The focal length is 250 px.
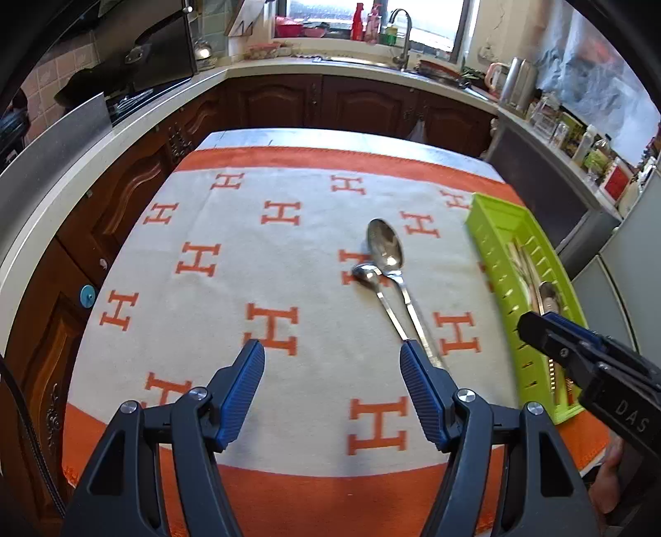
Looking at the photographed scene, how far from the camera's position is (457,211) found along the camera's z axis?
0.338 metres

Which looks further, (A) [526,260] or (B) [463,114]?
(B) [463,114]

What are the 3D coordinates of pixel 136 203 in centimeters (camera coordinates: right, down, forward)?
(-39.3, -15.7, 39.1)

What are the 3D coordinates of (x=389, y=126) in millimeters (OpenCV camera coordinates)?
(242, -613, 860)

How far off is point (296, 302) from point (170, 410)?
0.553ft

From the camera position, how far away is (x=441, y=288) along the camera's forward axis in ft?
0.828

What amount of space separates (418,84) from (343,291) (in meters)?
0.930

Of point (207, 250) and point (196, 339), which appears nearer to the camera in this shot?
point (196, 339)

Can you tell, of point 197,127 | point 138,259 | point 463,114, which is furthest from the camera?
point 463,114

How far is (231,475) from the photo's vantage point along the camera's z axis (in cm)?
13.6

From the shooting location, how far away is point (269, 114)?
80.7 cm

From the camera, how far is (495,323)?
0.231 metres

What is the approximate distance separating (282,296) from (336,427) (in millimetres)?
124

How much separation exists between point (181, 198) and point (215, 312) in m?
0.204

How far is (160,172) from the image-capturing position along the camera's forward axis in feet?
1.509

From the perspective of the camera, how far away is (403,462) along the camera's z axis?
0.153 metres

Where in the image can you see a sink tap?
(407, 45)

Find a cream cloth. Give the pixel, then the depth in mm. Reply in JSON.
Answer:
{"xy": [256, 264], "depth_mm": 250}

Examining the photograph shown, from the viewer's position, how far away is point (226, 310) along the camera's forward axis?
0.218 metres
